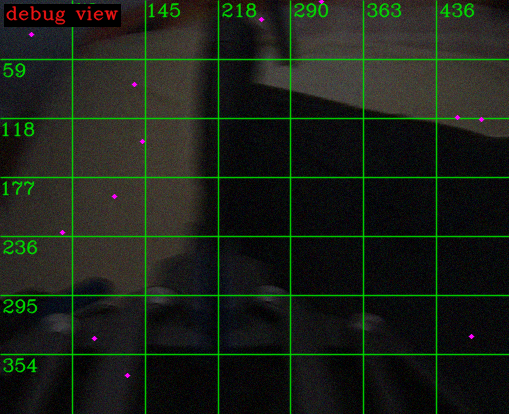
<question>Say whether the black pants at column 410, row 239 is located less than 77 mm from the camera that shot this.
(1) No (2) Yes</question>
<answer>1</answer>
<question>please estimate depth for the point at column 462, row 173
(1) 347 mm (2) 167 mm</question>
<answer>2</answer>
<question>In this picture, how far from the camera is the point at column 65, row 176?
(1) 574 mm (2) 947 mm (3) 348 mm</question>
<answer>3</answer>
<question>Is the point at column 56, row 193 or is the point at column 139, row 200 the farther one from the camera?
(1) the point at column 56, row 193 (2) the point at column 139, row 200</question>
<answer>1</answer>
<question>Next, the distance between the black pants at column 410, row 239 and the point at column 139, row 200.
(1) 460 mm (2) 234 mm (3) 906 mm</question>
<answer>2</answer>
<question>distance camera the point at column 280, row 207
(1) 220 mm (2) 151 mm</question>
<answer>1</answer>
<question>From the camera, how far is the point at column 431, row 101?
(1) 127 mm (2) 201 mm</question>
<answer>2</answer>
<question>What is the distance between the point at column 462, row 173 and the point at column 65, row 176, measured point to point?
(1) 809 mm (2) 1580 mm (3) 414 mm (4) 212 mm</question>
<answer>3</answer>
